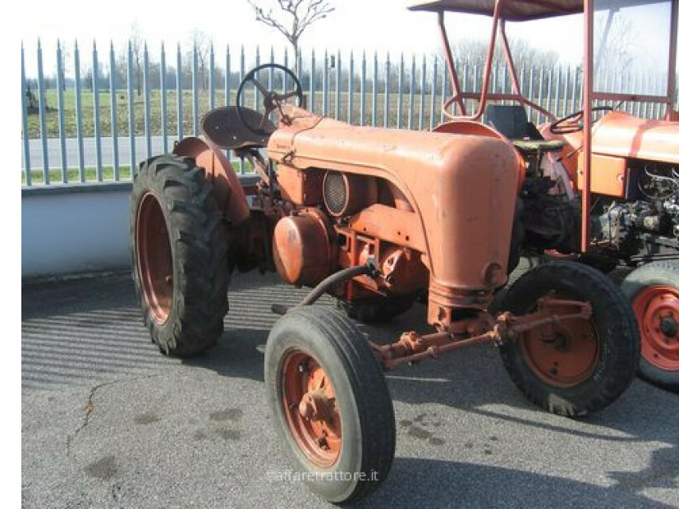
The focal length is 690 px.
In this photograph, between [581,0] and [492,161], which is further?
[581,0]

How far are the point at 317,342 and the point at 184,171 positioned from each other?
1768 millimetres

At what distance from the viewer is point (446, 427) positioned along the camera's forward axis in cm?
323

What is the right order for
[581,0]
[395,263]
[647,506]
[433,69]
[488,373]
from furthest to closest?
[433,69]
[581,0]
[488,373]
[395,263]
[647,506]

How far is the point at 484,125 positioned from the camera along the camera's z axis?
4065 mm

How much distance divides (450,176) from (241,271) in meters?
2.08

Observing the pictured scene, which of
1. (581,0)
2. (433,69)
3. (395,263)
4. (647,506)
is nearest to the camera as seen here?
(647,506)

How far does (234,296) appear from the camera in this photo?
5438mm

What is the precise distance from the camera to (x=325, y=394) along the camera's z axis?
2.66 metres

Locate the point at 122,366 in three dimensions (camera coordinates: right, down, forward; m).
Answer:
(-1.25, 0.65, 4.00)

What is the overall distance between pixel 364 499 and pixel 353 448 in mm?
324

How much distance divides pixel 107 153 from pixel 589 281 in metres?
6.14

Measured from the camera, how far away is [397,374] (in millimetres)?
3853

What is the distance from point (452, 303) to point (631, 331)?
2.99 ft

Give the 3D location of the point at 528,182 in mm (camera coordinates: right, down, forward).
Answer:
(1251, -476, 4511)

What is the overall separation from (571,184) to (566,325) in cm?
177

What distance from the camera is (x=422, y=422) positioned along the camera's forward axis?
3276mm

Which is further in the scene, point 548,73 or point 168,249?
point 548,73

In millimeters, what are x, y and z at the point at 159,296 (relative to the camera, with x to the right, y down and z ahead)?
(-1153, 271, 4440)

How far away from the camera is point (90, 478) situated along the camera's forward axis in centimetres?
281

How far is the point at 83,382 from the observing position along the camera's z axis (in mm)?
3761

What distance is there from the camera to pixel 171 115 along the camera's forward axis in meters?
12.5

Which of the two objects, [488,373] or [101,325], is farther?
[101,325]
